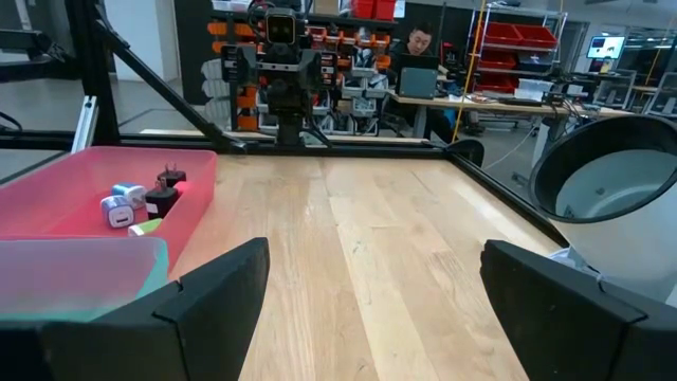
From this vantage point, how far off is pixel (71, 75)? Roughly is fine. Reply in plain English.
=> The depth is 64 centimeters.
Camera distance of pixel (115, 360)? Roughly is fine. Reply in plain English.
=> About 4 centimeters from the camera.
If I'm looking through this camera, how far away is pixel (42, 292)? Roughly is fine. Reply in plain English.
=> Roughly 29 centimeters from the viewpoint.
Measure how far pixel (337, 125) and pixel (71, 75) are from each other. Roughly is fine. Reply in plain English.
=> ~183 centimeters
